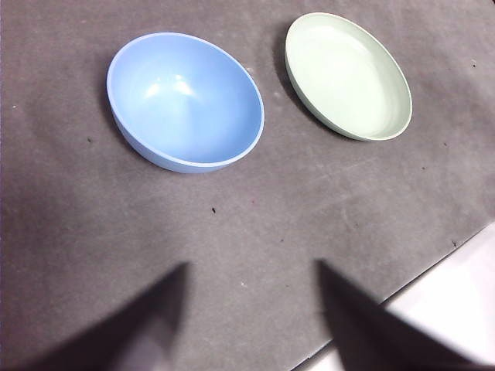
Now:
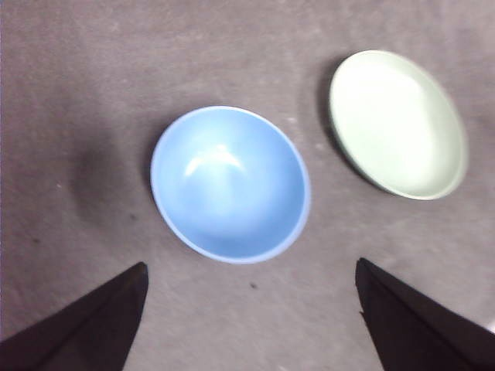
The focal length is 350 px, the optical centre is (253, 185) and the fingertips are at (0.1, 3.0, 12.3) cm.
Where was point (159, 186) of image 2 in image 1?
[114, 97]
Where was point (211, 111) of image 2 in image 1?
[168, 36]
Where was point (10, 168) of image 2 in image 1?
out of view
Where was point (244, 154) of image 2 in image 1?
[202, 85]
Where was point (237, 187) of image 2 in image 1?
[195, 114]
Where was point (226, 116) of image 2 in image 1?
[182, 43]
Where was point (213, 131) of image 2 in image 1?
[170, 58]
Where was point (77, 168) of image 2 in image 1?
[34, 92]
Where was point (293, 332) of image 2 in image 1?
[254, 253]
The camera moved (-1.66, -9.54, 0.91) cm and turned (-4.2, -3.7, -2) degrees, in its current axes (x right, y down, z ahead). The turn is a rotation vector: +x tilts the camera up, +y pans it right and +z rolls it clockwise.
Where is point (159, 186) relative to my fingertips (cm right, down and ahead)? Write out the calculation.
Same point in image 1: (114, 97)
Lens distortion: small
Without the rotation = (114, 97) rotated by (4.2, 3.7, 2) degrees = (140, 67)
Shift in y = 67 − 186 = -119 px
Pixels from centre = 67 − 185 = -118 px
Depth = (focal length × move down − pixels from centre × move ahead) / shift = (350 × (-9.54) − (-118) × 0.91) / (-119) = (-3339 − (-107.38)) / (-119) = -3231.62 / (-119) = 27.2 cm
Right of the camera = (x − centre x) × depth / focal length = (159 − 253) × 27.2 / 350 = -7.3 cm
Down from the camera = (y − centre y) × depth / focal length = (186 − 185) × 27.2 / 350 = 0.1 cm
Offset = (right, down, depth) − fingertips = (-7.3, 0.1, 27.2) − (0.1, 3.0, 12.3) = (-7.4, -2.9, 14.9) cm
Between the fingers? no
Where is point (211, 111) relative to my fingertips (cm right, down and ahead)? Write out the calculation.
Same point in image 1: (168, 36)
Lens distortion: small
Without the rotation = (168, 36) rotated by (4.2, 3.7, 2) degrees = (195, 4)
Shift in y = 4 − 111 = -107 px
Pixels from centre = 4 − 185 = -181 px
Depth = (focal length × move down − pixels from centre × move ahead) / shift = (350 × (-9.54) − (-181) × 0.91) / (-107) = (-3339 − (-164.71)) / (-107) = -3174.29 / (-107) = 29.7 cm
Right of the camera = (x − centre x) × depth / focal length = (211 − 253) × 29.7 / 350 = -3.6 cm
Down from the camera = (y − centre y) × depth / focal length = (111 − 185) × 29.7 / 350 = -6.3 cm
Offset = (right, down, depth) − fingertips = (-3.6, -6.3, 29.7) − (0.1, 3.0, 12.3) = (-3.7, -9.3, 17.4) cm
Between the fingers? no
